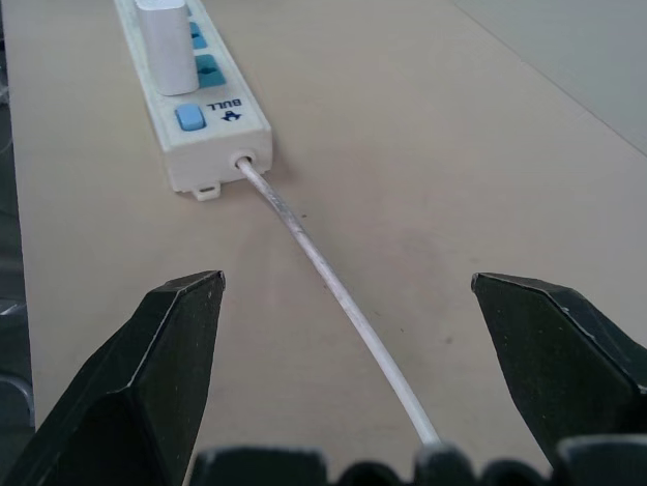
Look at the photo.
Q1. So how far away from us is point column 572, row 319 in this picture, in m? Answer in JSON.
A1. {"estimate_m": 0.069}

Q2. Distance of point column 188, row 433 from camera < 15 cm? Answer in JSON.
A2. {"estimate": true}

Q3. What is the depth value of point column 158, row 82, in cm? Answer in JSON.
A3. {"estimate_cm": 21.7}

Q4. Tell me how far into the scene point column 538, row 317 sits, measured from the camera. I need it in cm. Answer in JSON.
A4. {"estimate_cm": 7.7}

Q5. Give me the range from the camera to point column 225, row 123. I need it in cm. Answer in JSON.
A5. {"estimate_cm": 21.4}

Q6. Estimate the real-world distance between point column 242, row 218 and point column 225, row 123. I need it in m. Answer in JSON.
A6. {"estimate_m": 0.051}

